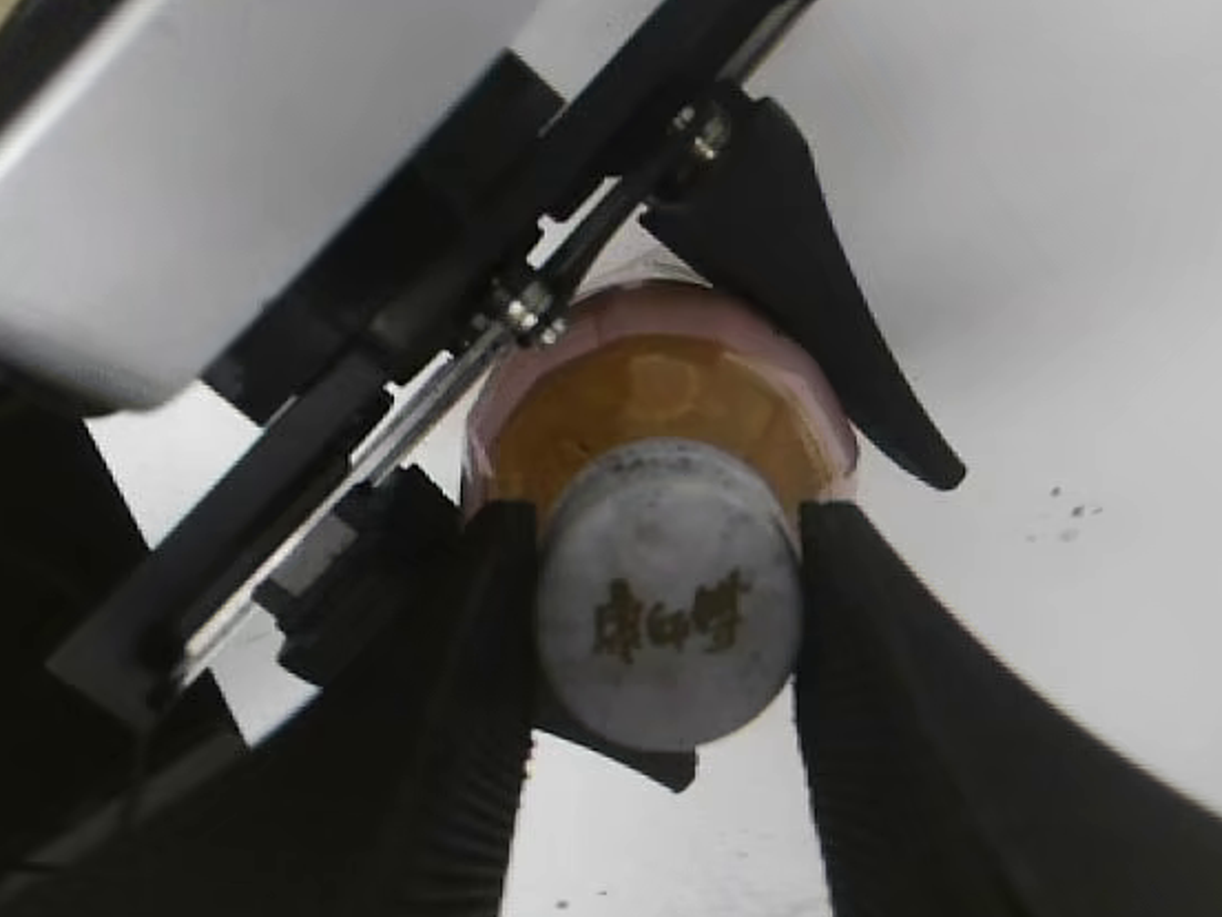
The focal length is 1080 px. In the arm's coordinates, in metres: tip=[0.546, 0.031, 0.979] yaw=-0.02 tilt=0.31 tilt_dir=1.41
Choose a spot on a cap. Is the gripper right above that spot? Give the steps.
Cap: pixel (667, 612)
Going straight down, the gripper lands at: (672, 588)
Error right in the image ≈ -0.001 m
Error up in the image ≈ 0.001 m
Image right, in the arm's axes = (cos(yaw), sin(yaw)) = (cos(-0.02), sin(-0.02)) = (1.000, -0.020)
Image up, in the arm's axes = (-sin(yaw), cos(yaw)) = (0.020, 1.000)
Move = error right × image right + error up × image up = -0.001 × (1.000, -0.020) + 0.001 × (0.020, 1.000) = (-0.001, 0.001) m
Target = tip + move = (0.546, 0.031) + (-0.001, 0.001) = (0.545, 0.032) m
Length of the move = √((-0.001)² + 0.001²) = 0.001 m
Lined up (within 0.02 m)? 0.001 < 0.02, so yes
